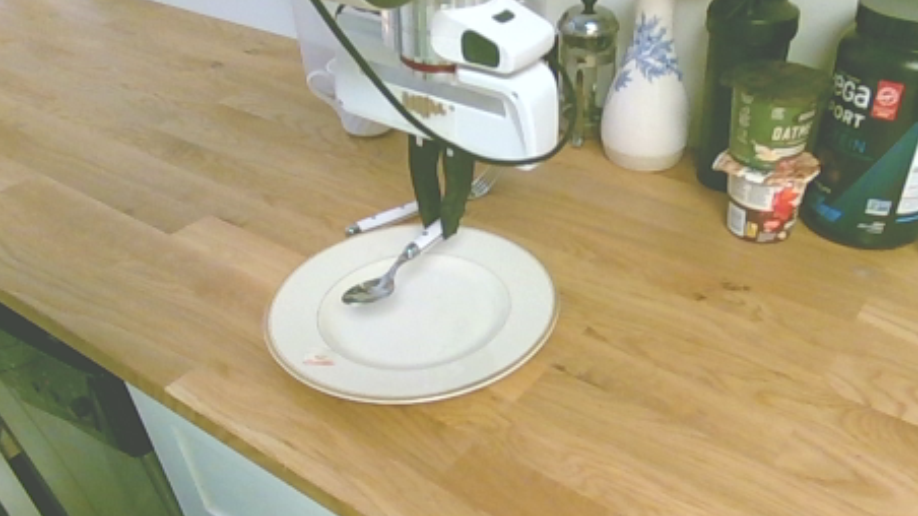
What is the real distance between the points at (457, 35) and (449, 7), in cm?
2.0
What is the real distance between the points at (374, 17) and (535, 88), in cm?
15.3
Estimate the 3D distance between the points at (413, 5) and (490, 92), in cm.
8.2
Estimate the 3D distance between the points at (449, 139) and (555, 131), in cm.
8.6
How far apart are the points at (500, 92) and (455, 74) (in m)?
0.040
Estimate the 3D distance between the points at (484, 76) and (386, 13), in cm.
8.3
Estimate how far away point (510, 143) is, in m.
0.608
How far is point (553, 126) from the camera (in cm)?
61.2
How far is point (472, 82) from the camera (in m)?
0.595
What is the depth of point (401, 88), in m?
0.635
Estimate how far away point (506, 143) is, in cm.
61.0
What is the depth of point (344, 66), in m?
0.652
